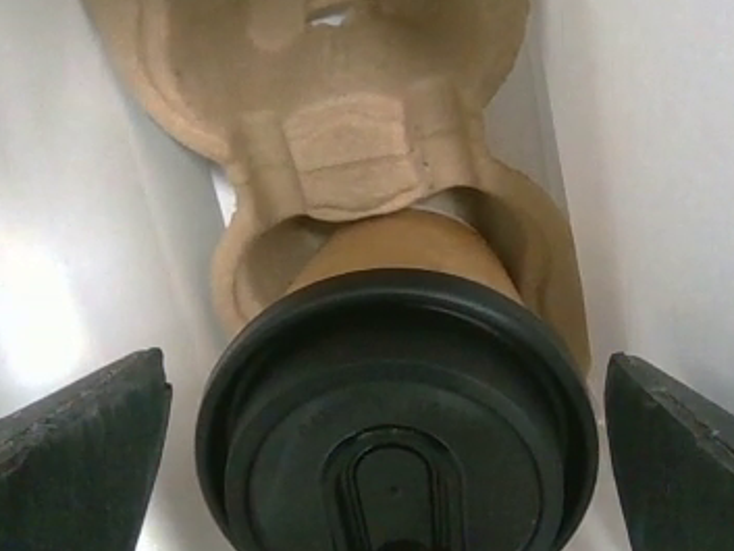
- Tell me the distance from the viewpoint to pixel (572, 441). Answer in mm. Just the number.
= 129
- Between pixel (100, 493) and pixel (3, 506), how far is it (mm)? Just the number.
= 28
- What distance is pixel (3, 506) from the camera at (mm)? Just the number.
= 95
- Give me the depth of pixel (246, 102). Answer in mm. Just the number.
= 187
- Please verify whether the lens is less than 200 millimeters from pixel (383, 373).
= yes
- Looking at this photo, what's the depth of pixel (100, 493) (mm)? Just the number.
= 122
- I'd like the distance from the camera to pixel (335, 435). Answer in mm. Just the number.
= 121
